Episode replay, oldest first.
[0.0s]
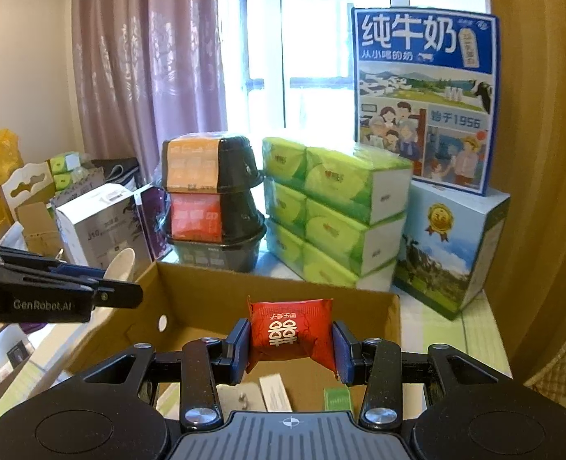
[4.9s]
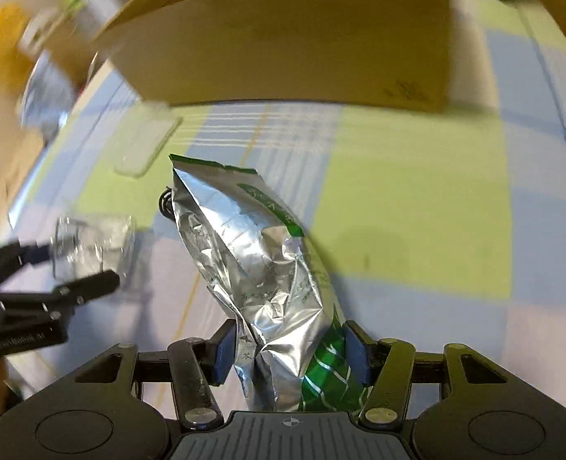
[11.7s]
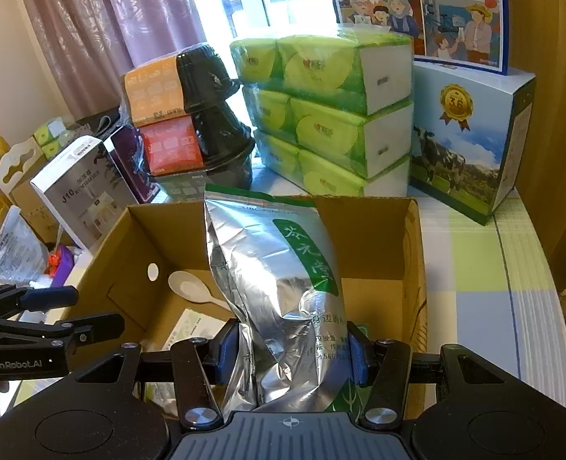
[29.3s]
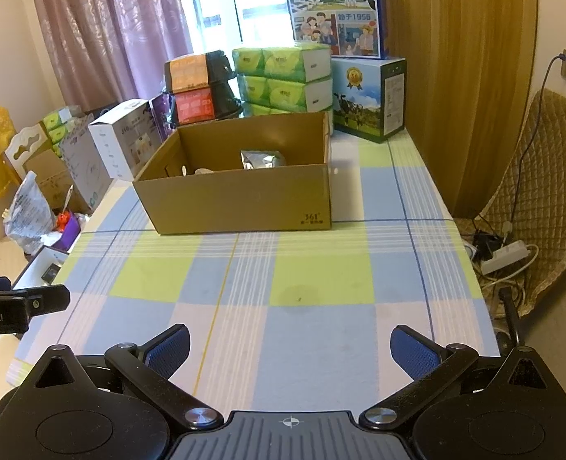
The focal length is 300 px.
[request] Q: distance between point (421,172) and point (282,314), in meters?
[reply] 0.438 metres
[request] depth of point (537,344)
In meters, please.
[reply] 0.709 metres
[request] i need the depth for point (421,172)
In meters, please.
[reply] 0.618 metres
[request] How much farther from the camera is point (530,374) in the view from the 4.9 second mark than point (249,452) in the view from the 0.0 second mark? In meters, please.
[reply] 0.086 metres
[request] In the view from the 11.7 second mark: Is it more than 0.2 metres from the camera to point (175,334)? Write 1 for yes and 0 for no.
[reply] 1
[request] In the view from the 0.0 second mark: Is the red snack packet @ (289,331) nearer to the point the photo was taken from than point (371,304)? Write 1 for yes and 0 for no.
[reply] 1
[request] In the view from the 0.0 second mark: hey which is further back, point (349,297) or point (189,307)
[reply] point (189,307)
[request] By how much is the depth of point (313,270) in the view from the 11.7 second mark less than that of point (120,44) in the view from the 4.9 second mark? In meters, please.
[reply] 0.128 metres
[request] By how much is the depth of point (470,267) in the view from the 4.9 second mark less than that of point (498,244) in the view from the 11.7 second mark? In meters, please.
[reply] 0.175 metres
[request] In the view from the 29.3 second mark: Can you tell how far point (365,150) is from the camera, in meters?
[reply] 0.705 metres
